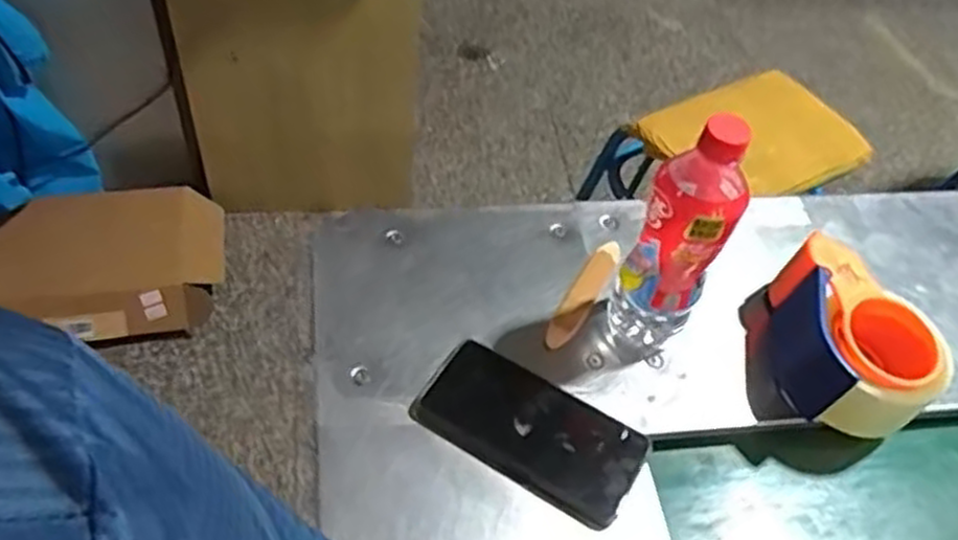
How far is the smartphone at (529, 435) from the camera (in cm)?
58.7
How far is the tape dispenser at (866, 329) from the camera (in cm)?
63.5
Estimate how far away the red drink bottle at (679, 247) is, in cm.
58.8
